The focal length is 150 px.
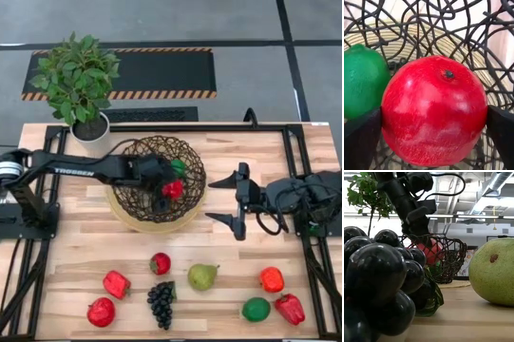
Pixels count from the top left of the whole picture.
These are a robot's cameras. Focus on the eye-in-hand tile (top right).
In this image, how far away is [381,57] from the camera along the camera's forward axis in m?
0.16

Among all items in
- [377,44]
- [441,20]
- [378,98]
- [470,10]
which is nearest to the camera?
[378,98]

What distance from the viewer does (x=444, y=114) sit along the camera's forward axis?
89 mm

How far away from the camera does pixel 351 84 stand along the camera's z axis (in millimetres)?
148

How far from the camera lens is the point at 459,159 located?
0.339 ft

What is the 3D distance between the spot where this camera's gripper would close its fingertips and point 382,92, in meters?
0.07

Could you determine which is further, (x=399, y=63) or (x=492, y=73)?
(x=399, y=63)

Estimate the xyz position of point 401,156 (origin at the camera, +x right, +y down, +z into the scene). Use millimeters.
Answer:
(-19, 50, 104)

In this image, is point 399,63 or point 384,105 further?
point 399,63

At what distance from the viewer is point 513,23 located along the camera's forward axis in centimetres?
12.9

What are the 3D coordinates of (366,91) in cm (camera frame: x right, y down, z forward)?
(-6.4, 0.6, 15.1)

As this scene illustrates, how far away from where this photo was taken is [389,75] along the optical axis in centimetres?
16.7

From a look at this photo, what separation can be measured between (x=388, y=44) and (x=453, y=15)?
9.5cm

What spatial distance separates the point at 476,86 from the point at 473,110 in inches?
0.68

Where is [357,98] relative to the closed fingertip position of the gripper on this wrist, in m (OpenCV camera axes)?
(-0.075, -0.006, 0.041)

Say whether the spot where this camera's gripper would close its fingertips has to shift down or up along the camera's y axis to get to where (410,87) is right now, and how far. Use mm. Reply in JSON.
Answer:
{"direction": "up", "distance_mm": 18}

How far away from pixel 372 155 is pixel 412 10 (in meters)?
0.15

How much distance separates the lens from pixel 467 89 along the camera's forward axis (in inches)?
3.82

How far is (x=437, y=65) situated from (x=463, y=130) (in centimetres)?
4.5

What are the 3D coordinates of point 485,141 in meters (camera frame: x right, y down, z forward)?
(0.070, 0.070, 0.192)

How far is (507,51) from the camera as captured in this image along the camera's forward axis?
22.6 centimetres

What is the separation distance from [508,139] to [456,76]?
1.80 inches

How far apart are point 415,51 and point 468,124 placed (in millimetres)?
146

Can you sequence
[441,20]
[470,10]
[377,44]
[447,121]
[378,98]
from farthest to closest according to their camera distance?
[470,10]
[377,44]
[441,20]
[378,98]
[447,121]

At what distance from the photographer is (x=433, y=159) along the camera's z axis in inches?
3.87

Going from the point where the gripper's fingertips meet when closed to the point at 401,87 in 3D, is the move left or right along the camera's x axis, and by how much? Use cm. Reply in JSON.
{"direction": "left", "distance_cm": 2.0}
